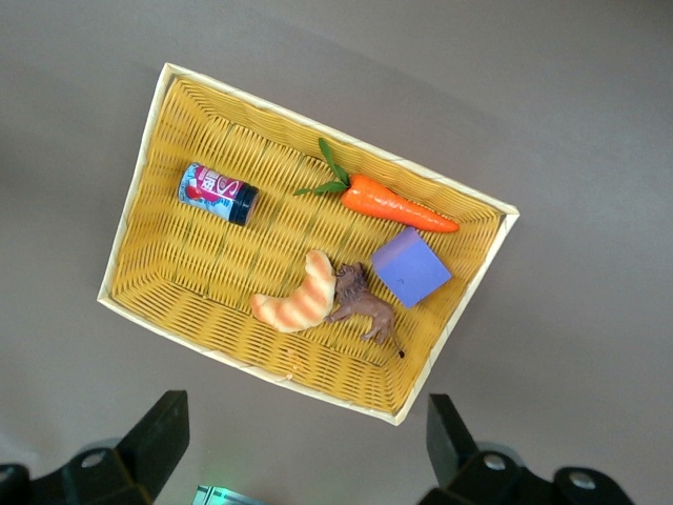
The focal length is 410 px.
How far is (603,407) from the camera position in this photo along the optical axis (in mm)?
547

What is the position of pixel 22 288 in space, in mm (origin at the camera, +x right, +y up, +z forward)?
(-414, -45, 526)

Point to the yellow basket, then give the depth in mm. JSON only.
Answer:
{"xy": [158, 210], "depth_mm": 474}

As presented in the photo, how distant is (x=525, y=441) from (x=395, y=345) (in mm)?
243

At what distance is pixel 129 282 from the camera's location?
1.581 feet

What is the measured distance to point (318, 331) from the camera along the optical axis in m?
0.52

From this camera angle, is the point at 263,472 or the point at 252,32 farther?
the point at 263,472

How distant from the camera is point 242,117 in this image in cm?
43.4

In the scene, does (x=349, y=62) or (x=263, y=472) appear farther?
(x=263, y=472)

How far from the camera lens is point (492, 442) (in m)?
0.56

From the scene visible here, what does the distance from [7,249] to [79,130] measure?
0.19 m

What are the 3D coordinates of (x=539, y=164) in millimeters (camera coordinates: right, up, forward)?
(234, 104, 470)

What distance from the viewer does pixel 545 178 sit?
47.4 centimetres

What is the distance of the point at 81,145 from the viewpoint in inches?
18.81

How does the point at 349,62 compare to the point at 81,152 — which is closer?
the point at 349,62

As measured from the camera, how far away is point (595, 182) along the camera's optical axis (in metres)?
0.47

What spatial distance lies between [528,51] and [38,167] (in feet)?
1.91

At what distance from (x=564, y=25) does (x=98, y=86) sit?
52.1 centimetres
